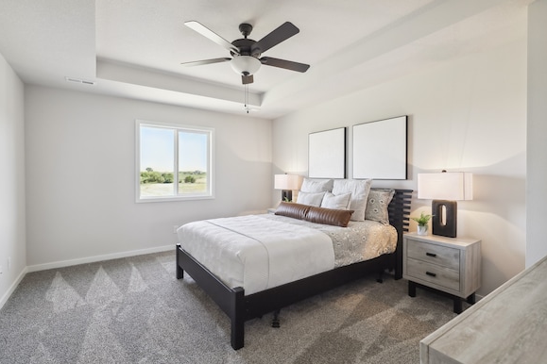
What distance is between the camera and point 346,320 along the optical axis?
7.80 ft

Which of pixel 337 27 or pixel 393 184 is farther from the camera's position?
pixel 393 184

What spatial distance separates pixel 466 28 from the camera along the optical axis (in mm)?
2277

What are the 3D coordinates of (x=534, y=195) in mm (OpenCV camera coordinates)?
(1933, 100, 2000)

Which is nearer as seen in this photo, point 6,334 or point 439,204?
point 6,334

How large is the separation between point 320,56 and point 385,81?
0.98m

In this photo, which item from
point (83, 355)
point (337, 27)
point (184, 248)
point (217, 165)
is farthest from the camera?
point (217, 165)

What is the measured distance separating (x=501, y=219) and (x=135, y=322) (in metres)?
3.60

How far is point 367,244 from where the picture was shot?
9.84ft

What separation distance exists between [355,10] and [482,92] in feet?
5.26

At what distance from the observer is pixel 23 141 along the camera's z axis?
339cm

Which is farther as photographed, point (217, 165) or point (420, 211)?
point (217, 165)

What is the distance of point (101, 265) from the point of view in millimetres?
3761

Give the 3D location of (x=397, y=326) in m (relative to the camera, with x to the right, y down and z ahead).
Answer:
(1.05, 1.24, 2.29)

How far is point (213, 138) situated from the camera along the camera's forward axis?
5.03 m

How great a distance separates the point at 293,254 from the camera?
93.3 inches

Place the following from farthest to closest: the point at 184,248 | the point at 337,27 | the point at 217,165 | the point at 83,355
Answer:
1. the point at 217,165
2. the point at 184,248
3. the point at 337,27
4. the point at 83,355

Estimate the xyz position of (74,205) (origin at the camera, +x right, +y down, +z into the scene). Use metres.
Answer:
(-2.91, 0.34, 3.80)

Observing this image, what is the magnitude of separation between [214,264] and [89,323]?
119 cm

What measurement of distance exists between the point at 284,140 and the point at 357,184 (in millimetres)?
2236

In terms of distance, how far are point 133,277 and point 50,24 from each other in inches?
110

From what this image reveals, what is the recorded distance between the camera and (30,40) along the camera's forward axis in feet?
7.65

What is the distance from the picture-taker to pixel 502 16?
2.11 meters
